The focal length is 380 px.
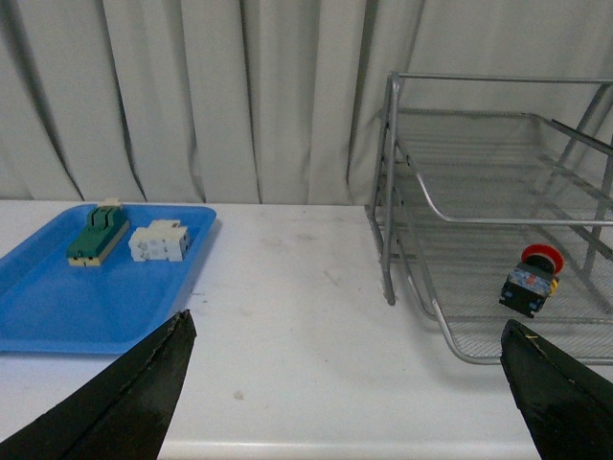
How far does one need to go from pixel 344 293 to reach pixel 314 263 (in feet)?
0.27

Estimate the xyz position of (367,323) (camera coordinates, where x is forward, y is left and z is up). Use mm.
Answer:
(467, -75, -107)

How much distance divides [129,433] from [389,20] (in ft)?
2.03

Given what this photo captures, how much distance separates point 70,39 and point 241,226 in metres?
0.39

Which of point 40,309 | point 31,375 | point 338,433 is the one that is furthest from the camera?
point 40,309

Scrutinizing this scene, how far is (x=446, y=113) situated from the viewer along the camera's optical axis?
64.0 centimetres

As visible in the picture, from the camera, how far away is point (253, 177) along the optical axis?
713 mm

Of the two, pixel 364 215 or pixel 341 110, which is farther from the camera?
pixel 364 215

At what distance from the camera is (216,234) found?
645 millimetres

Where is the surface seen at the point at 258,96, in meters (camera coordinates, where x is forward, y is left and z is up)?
(0.627, 0.079, 0.229)

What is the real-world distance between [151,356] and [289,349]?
367mm

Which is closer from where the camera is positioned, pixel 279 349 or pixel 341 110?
pixel 279 349

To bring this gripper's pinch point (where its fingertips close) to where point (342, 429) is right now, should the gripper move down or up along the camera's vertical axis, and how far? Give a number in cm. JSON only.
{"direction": "down", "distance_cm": 15.7}

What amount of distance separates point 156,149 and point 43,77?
19.8 cm

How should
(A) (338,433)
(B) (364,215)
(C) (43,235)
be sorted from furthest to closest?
(B) (364,215) > (C) (43,235) > (A) (338,433)

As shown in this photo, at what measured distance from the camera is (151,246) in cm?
55.9

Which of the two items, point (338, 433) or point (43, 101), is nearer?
point (338, 433)

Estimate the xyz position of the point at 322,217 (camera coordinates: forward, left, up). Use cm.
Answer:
(70.2, -2.9, 3.4)

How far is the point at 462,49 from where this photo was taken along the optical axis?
0.58 metres

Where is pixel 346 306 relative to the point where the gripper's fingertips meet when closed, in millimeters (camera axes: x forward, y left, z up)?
(392, -43, -69)

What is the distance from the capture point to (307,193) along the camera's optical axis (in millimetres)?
730

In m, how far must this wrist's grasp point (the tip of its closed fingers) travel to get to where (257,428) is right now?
0.30

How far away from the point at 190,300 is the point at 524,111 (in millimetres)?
611

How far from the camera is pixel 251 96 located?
24.95 inches

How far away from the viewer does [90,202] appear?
29.32 inches

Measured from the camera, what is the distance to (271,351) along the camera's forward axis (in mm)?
428

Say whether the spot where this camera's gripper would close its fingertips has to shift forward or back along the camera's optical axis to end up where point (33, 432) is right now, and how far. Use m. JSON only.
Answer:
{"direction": "back", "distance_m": 0.041}
